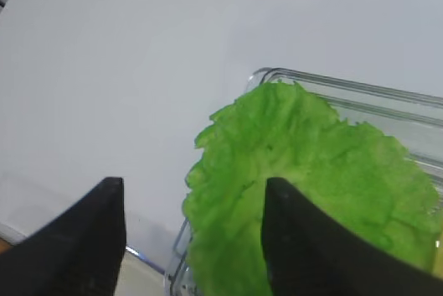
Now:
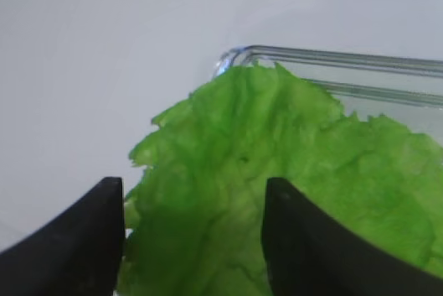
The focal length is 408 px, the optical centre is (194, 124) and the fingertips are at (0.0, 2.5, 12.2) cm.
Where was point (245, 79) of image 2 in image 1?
[273, 91]
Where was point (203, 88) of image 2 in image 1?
[244, 96]
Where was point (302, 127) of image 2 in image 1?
[309, 127]
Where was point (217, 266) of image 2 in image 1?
[247, 218]
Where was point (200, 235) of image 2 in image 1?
[238, 195]
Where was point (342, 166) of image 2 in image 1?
[335, 157]
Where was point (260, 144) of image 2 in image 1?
[280, 137]
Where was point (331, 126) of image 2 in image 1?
[329, 127]
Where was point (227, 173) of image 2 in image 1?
[258, 155]
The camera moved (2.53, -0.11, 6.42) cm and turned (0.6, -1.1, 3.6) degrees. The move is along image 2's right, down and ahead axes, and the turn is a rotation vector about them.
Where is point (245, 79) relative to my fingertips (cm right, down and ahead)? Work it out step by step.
Match in image 1: (273, 91)
Lens distortion: small
Corrected for the turn = (273, 91) rotated by (-0.6, 1.1, -3.6) degrees = (279, 90)
Shift in x = 279 - 245 = 34 px
Pixels from centre = 279 - 194 = 85 px
Depth = (focal length * move right - pixels from centre * move ahead) / shift = (408 * 2.53 - 85 * 6.42) / 34 = (1032.24 - 545.7) / 34 = 486.54 / 34 = 14.3 cm
Right of the camera = (x - centre x) * depth / focal length = (245 - 194) * 14.3 / 408 = 1.8 cm
Down from the camera = (y - centre y) * depth / focal length = (79 - 124) * 14.3 / 408 = -1.6 cm
Offset = (right, down, depth) - fingertips = (1.8, -1.6, 14.3) - (0.0, 2.5, 12.2) = (1.8, -4.1, 2.1) cm
Is that point where the fingertips would close? no
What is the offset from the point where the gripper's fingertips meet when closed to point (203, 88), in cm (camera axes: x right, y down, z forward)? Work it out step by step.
Match in image 1: (244, 96)
Lens distortion: small
Corrected for the turn = (244, 96) rotated by (-0.6, 1.1, -3.6) degrees = (250, 97)
Shift in x = 250 - 203 = 47 px
Pixels from centre = 250 - 194 = 56 px
Depth = (focal length * move right - pixels from centre * move ahead) / shift = (408 * 2.53 - 56 * 6.42) / 47 = (1032.24 - 359.52) / 47 = 672.72 / 47 = 14.3 cm
Right of the camera = (x - centre x) * depth / focal length = (203 - 194) * 14.3 / 408 = 0.3 cm
Down from the camera = (y - centre y) * depth / focal length = (88 - 124) * 14.3 / 408 = -1.3 cm
Offset = (right, down, depth) - fingertips = (0.3, -1.3, 14.3) - (0.0, 2.5, 12.2) = (0.3, -3.8, 2.1) cm
Is that point where the fingertips would close? no
